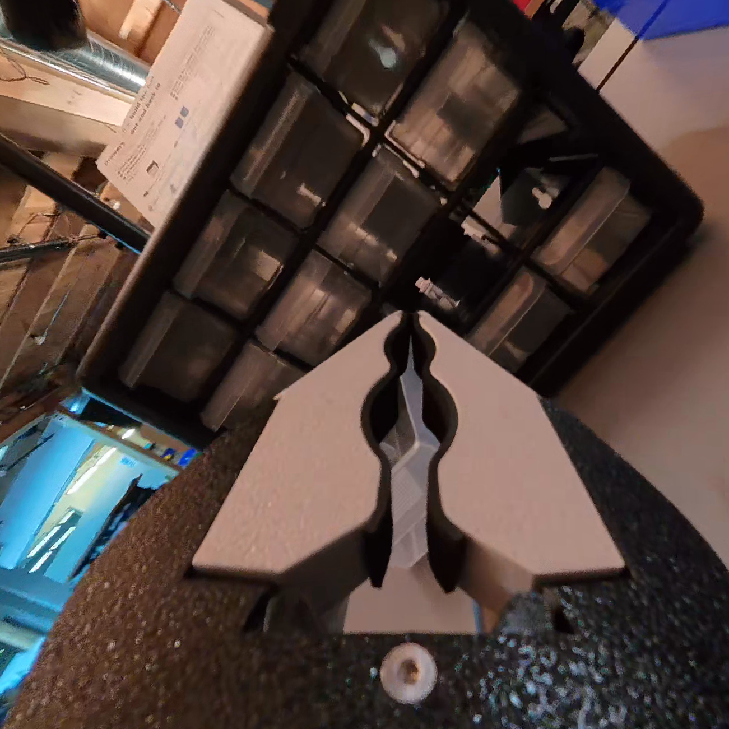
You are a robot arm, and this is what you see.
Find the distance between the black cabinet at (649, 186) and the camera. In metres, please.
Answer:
0.200
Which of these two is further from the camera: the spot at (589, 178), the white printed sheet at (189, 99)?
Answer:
white printed sheet at (189, 99)
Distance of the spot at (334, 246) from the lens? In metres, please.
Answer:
0.229
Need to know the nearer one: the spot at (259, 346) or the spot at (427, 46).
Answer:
spot at (427, 46)
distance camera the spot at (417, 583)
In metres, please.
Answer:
0.262
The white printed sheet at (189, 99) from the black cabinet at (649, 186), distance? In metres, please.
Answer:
0.621
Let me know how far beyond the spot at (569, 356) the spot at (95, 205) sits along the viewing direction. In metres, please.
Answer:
0.689
